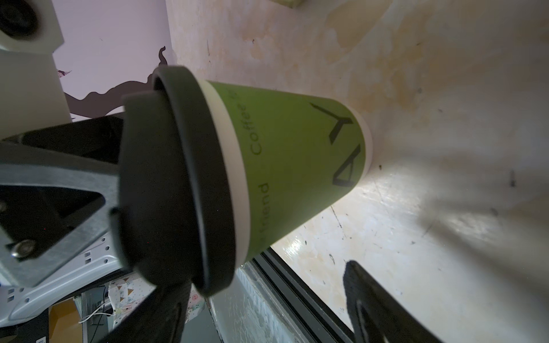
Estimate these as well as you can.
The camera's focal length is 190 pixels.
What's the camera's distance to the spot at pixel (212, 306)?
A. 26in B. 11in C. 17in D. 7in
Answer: A
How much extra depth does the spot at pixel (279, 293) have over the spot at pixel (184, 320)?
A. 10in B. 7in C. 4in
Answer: B
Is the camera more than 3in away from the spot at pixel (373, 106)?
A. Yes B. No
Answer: A
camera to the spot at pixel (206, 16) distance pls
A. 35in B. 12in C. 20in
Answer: B
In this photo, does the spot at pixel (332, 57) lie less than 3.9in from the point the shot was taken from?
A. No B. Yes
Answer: A
